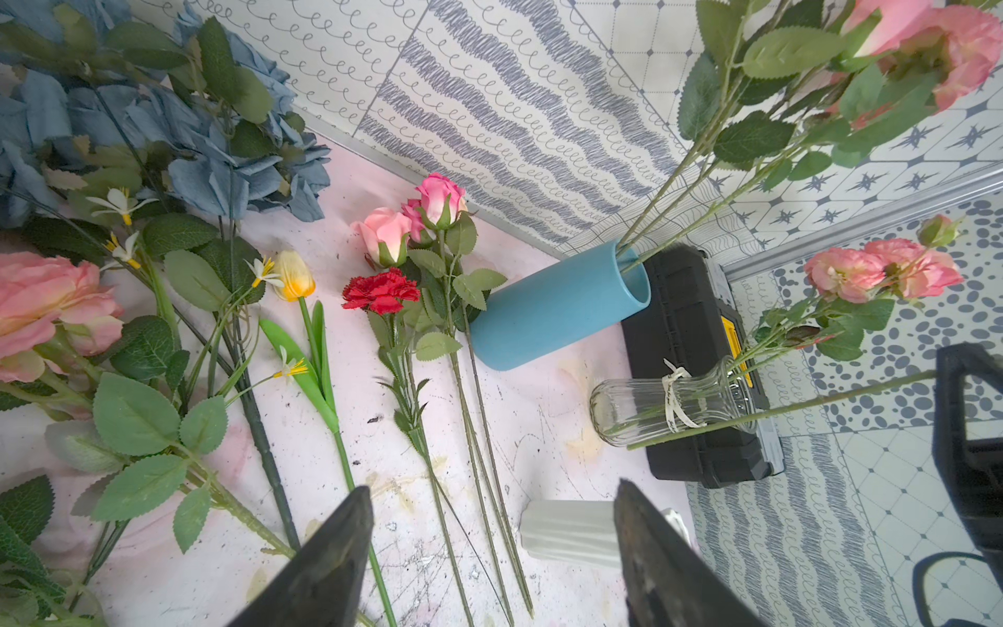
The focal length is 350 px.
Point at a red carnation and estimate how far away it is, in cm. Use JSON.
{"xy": [377, 292], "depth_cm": 33.0}
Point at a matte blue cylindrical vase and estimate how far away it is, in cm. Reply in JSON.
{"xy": [576, 297], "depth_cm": 35.4}
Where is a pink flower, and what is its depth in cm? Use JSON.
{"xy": [844, 273], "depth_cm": 42.2}
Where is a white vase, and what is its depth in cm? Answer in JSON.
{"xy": [566, 530], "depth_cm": 37.9}
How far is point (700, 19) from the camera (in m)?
0.25
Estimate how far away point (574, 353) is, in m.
0.62
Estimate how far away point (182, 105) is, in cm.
25.4
